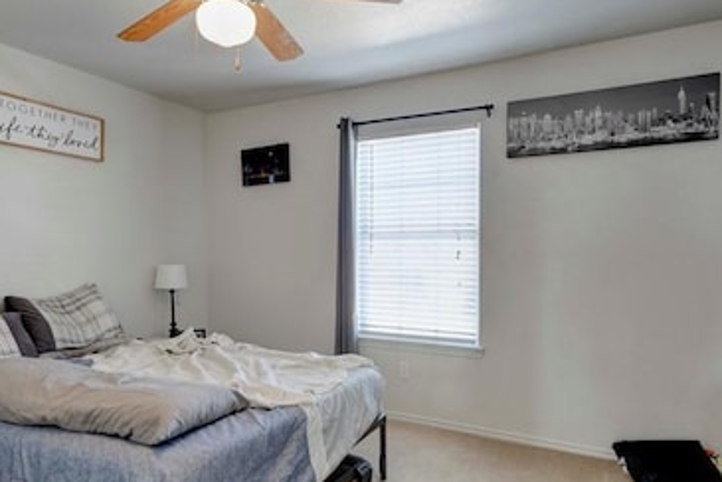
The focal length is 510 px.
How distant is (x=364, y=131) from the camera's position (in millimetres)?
4059

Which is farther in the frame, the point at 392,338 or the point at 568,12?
the point at 392,338

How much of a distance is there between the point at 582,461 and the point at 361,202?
7.64 ft

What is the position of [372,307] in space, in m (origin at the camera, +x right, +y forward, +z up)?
(0.07, 4.08, -0.54)

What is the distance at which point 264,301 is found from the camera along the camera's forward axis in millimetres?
4461

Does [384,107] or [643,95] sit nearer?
[643,95]

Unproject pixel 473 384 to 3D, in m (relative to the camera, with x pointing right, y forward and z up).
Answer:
(0.78, 3.70, -1.03)

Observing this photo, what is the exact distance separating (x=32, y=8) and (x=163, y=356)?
2.02 metres

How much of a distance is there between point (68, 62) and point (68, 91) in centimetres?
20

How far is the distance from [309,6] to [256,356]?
1.93 meters

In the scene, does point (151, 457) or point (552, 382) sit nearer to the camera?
point (151, 457)

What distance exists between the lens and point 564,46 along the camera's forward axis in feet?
11.3

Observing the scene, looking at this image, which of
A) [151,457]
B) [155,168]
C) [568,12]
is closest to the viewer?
[151,457]

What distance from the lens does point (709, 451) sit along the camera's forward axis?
3.10 meters

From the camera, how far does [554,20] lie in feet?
10.0

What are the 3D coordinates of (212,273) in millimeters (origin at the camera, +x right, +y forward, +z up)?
(-1429, 4704, -316)

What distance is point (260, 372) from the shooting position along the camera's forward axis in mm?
2445

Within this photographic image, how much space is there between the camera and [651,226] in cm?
327

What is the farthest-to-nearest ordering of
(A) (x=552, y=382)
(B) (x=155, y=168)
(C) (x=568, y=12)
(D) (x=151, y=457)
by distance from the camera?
1. (B) (x=155, y=168)
2. (A) (x=552, y=382)
3. (C) (x=568, y=12)
4. (D) (x=151, y=457)

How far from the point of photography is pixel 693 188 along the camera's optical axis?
3.19 m

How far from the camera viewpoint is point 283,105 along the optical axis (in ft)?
14.5

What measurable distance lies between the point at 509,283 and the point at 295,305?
5.76 feet

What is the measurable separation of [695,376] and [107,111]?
4.32m
